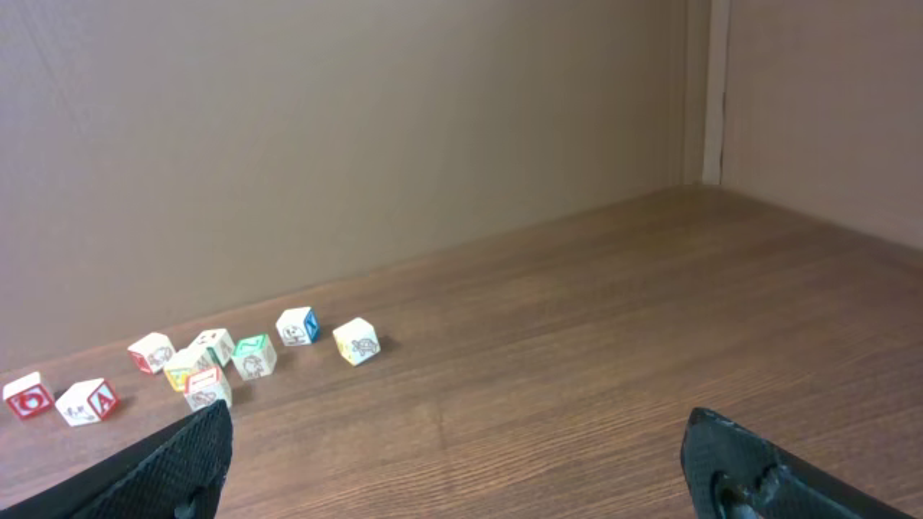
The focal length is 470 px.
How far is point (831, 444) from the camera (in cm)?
28.3
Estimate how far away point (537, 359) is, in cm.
40.6
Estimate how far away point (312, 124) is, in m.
0.549
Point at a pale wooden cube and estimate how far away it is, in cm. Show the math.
Location: (254, 353)
Endpoints: (247, 337), (260, 376)
Size in the image = √((260 - 247)² + (376 - 337)²) = 41 px
Actual size ≈ 4.0 cm
Distance = focal length × actual size / size in the image = 470 × 4.0 / 41 = 45.9 cm
